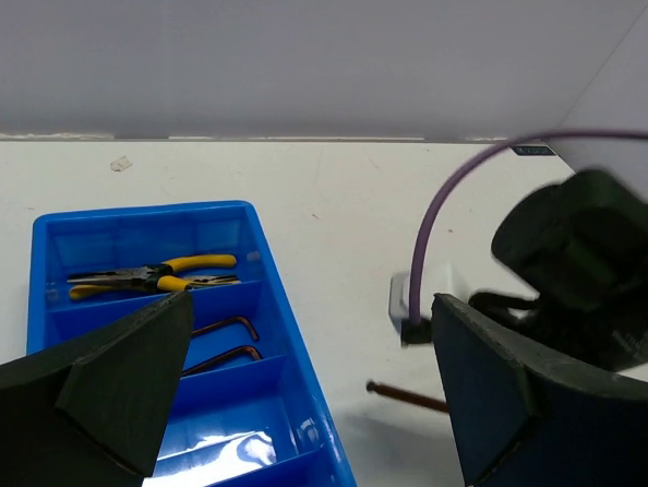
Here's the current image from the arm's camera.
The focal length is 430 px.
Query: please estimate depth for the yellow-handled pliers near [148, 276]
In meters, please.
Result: Approx. 0.425 m
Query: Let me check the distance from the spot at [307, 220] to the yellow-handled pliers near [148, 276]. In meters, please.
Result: Approx. 0.227 m
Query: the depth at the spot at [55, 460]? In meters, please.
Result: Approx. 0.075 m
